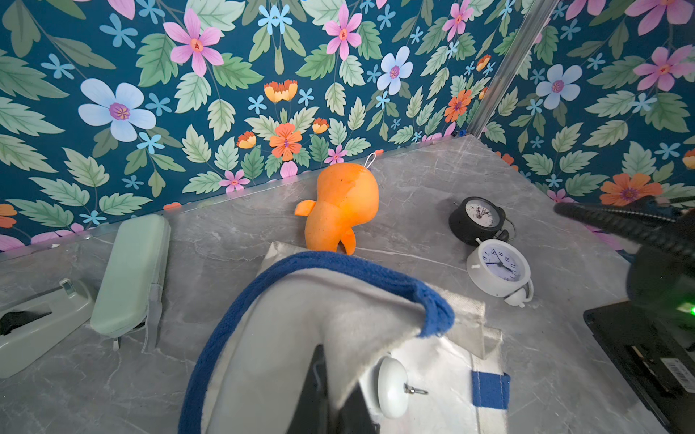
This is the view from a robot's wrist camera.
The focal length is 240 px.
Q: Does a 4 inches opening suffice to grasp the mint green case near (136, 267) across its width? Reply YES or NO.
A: YES
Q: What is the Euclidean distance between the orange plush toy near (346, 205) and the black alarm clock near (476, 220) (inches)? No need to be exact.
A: 10 inches
